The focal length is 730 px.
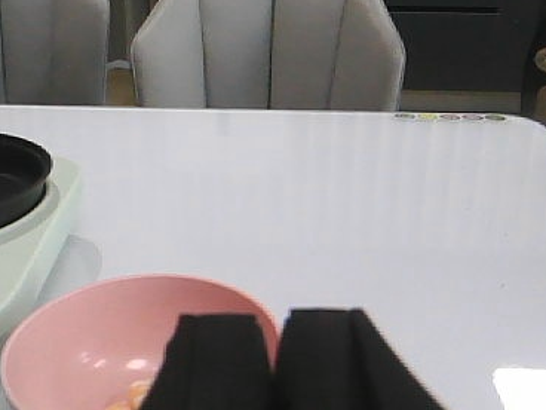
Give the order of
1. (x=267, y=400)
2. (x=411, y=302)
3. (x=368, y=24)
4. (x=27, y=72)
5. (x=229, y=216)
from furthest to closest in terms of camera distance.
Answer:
(x=27, y=72)
(x=368, y=24)
(x=229, y=216)
(x=411, y=302)
(x=267, y=400)

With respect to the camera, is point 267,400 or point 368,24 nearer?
point 267,400

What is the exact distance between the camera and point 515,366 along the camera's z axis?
452mm

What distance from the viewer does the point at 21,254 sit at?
42.8 cm

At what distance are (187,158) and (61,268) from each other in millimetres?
247

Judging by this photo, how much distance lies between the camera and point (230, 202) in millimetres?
651

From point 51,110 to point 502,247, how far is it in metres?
0.558

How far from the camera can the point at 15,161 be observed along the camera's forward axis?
21.34 inches

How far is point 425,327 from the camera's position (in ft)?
1.591

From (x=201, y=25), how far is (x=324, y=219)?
0.777 m

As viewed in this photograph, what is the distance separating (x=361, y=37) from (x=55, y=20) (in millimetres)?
807

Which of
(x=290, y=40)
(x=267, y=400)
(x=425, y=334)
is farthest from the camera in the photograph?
(x=290, y=40)

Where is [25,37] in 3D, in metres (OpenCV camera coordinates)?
(-0.588, -0.397, 1.713)

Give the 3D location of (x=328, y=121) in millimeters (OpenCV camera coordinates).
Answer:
(67, -101, 879)

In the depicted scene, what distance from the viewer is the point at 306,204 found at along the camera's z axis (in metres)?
0.654

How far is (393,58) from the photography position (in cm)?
120.8

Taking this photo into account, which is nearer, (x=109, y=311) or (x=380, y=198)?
(x=109, y=311)

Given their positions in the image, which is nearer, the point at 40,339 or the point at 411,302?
the point at 40,339

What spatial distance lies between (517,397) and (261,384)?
14.46 inches

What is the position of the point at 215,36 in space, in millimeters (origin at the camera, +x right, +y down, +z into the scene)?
(-104, -308, 1319)

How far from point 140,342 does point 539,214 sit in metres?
0.400

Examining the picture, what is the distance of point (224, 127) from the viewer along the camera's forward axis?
0.845m

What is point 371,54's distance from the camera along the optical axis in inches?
48.62
